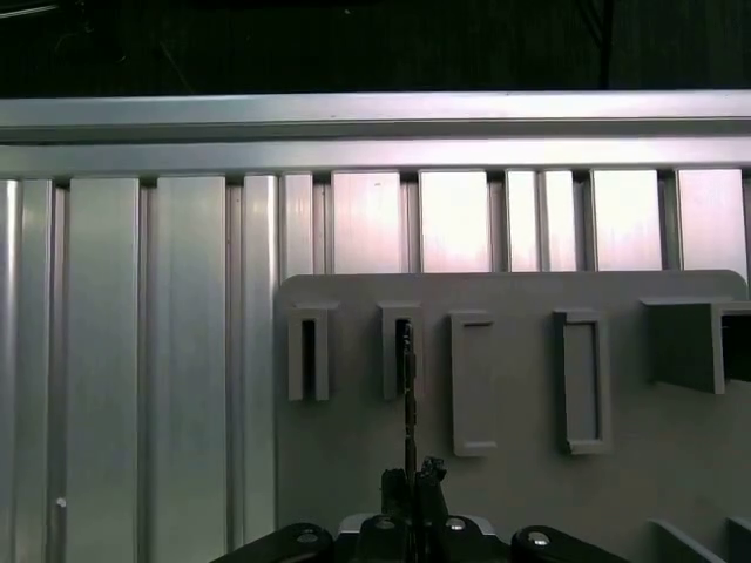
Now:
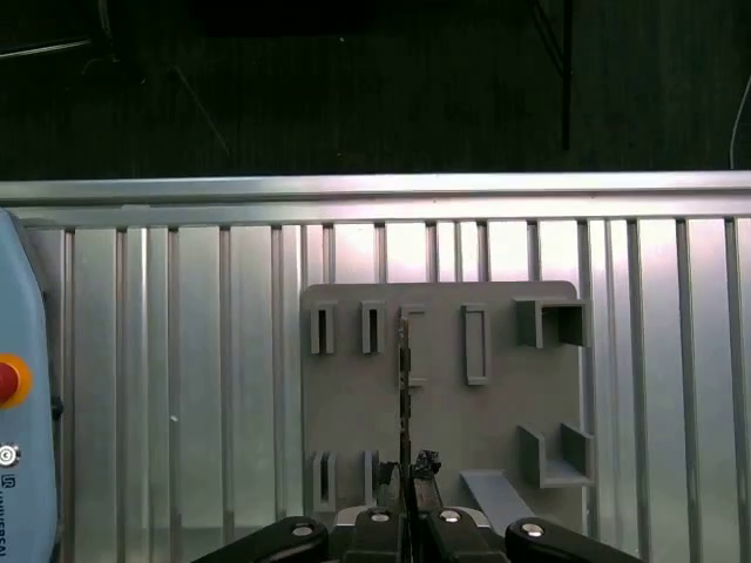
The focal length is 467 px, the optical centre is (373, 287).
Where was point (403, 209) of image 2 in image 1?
[448, 150]
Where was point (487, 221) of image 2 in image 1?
[590, 170]
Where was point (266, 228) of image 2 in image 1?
[218, 181]
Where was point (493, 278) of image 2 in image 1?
[601, 266]
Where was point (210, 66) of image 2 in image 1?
[199, 42]
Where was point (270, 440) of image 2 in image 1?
[221, 546]
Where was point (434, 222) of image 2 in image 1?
[502, 171]
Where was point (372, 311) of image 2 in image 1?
[400, 322]
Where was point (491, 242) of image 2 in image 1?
[596, 205]
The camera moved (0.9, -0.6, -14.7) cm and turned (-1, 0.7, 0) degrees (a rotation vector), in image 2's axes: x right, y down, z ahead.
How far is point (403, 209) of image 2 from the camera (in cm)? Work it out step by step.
In image 1: (448, 150)
Lens distortion: small
Corrected for the turn = (448, 150) rotated by (1, -0.7, 0) degrees = (443, 141)
Disparity in y = 141 - 209 = -68 px
Pixels from centre = 141 - 287 = -146 px
Depth = (focal length · move down - pixels from centre · move ahead) / disparity = (467 · (-0.6) - (-146) · (-14.7)) / (-68) = (-280.2 - 2146.2) / (-68) = -2426.4 / (-68) = 35.7 cm
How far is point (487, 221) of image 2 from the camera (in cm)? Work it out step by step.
In image 1: (590, 170)
Lens distortion: small
Corrected for the turn = (590, 170) rotated by (1, -0.7, 0) degrees = (584, 162)
Disparity in x = 584 - 487 = 97 px
Pixels from centre = 584 - 373 = 211 px
Depth = (focal length · move right - pixels from centre · move ahead) / disparity = (467 · 0.9 - 211 · (-14.7)) / 97 = (420.3 - (-3101.7)) / 97 = 3522 / 97 = 36.3 cm
